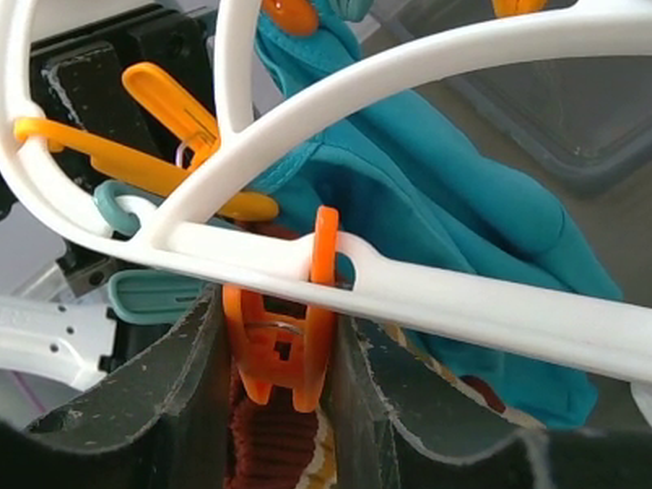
<question>Is point (x=470, y=36) farther from the camera than point (x=36, y=88), or is it the other way around?</question>
<answer>Point (x=36, y=88).</answer>
<question>How far away from the viewer does point (x=421, y=413) sit in cm?</question>
<answer>7.9 centimetres.</answer>
<question>Find the distance between point (x=334, y=238) and the camera. Answer in cm.</question>
<answer>10.5 centimetres.</answer>
<question>How far does the camera sit from point (x=234, y=304) in cm?</question>
<answer>12.4 centimetres.</answer>
<question>What distance is point (x=402, y=324) from the camera at in cm?</question>
<answer>10.0 centimetres.</answer>
<question>how far away is point (x=236, y=315) from the camera in this shot
Answer in cm.</question>
<answer>12.5 centimetres.</answer>
